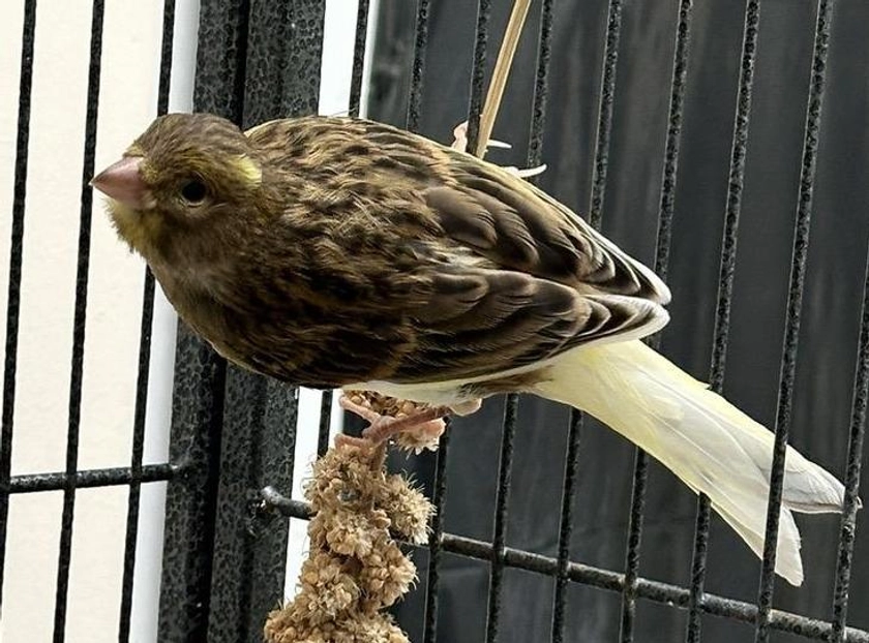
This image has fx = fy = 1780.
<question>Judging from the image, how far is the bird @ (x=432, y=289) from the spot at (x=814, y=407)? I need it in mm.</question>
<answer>They're about 114 mm apart.</answer>
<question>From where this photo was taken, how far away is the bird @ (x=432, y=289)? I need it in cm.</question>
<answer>The camera is 28.4 cm from the bird @ (x=432, y=289).</answer>
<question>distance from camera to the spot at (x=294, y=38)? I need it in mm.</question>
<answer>Close to 350 mm.</answer>
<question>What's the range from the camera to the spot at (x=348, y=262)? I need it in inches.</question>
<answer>About 11.2 in from the camera.</answer>
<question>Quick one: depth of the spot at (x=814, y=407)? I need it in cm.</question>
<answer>I'd say 36.4 cm.</answer>
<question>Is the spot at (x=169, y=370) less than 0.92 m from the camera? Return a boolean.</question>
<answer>true</answer>
